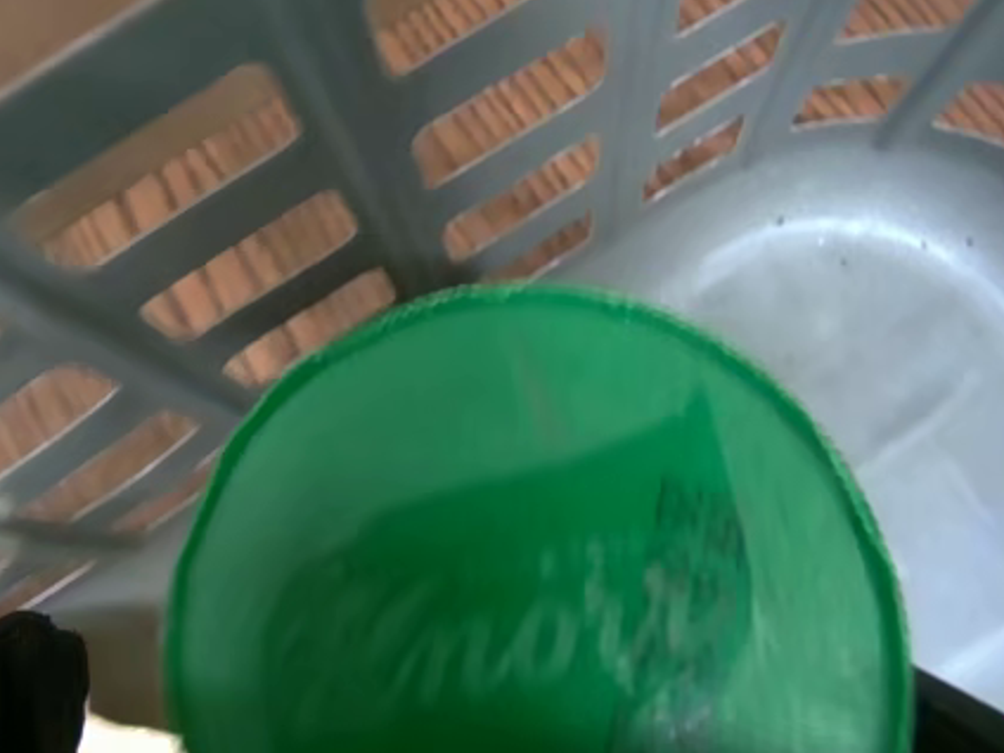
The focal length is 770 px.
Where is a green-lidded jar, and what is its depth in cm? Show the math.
Position in the image: (536, 602)
Endpoints: (185, 550), (884, 550)
Span in the image = 884 - 185 = 699 px
Actual span ≈ 6.2 cm
Distance = focal length * actual span / span in the image = 770 * 6.2 / 699 = 6.8 cm
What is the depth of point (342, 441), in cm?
7.3
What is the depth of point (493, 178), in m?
0.104
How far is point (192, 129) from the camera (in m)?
0.067
